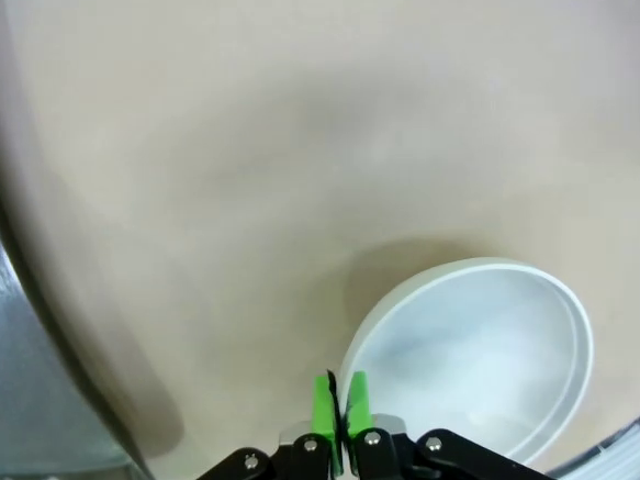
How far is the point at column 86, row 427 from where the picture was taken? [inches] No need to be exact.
6 inches
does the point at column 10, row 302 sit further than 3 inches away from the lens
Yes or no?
Yes
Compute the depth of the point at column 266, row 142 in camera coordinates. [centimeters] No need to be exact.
14 centimeters
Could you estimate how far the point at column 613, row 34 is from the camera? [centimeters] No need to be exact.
14 centimeters
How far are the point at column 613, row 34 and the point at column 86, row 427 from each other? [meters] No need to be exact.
0.33 meters
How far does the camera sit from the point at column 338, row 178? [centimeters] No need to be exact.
15 centimeters
